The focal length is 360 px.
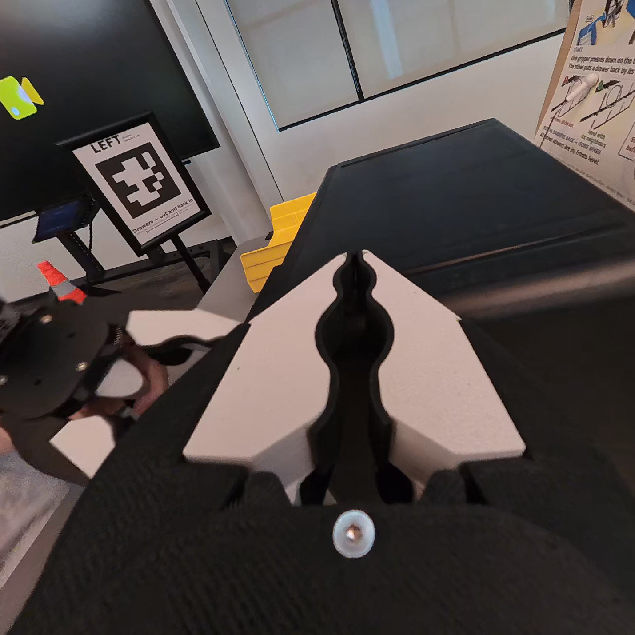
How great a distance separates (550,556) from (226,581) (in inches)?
1.68

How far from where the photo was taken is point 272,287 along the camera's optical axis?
179mm

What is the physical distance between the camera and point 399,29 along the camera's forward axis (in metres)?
2.299

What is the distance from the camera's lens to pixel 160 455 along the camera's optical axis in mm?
71

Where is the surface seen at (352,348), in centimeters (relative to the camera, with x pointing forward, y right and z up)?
(13.5, 1.4, -1.1)

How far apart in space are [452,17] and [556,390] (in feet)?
10.128

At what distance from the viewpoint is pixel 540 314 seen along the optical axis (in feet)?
0.369

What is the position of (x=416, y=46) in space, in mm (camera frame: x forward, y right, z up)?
(2339, 721, 1962)

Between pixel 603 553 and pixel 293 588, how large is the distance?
1.73 inches

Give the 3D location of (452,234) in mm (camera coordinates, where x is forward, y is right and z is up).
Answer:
(151, 61, 38)

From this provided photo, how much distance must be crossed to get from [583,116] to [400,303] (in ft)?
1.082

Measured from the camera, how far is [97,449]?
0.755 ft

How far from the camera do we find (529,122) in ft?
7.969

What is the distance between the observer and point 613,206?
0.124 meters

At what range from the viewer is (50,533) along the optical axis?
1.395ft

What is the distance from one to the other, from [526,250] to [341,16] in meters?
3.029

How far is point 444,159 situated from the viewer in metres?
0.234

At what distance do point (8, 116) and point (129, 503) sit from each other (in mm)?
2087
